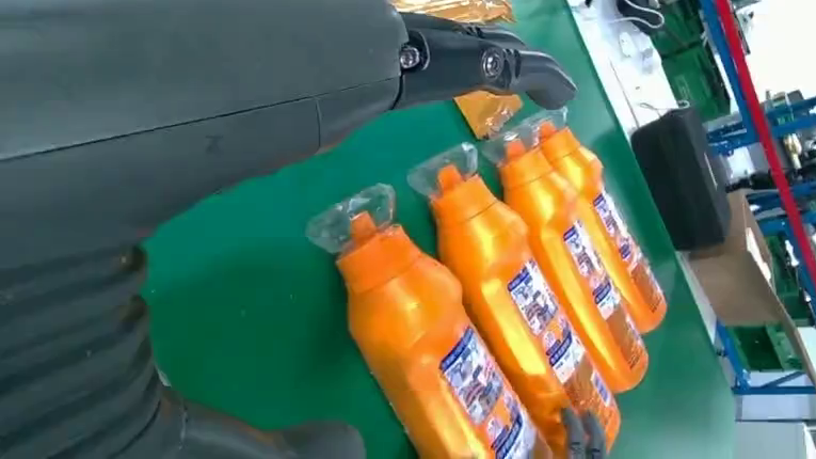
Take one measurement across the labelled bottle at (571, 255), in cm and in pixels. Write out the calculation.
Real span: about 28.7 cm
Endpoints: (506, 133), (638, 382)
Apparent span = sqrt((638 - 506)^2 + (382 - 133)^2) = 282 px
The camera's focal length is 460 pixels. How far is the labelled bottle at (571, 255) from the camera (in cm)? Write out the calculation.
Depth = focal length * real span / apparent span = 460 * 28.7 / 282 = 46.8 cm
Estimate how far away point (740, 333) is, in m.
2.07
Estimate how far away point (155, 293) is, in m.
0.23
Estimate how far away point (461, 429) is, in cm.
28.1
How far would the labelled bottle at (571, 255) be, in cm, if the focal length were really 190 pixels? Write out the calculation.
Depth = focal length * real span / apparent span = 190 * 28.7 / 282 = 19.3 cm
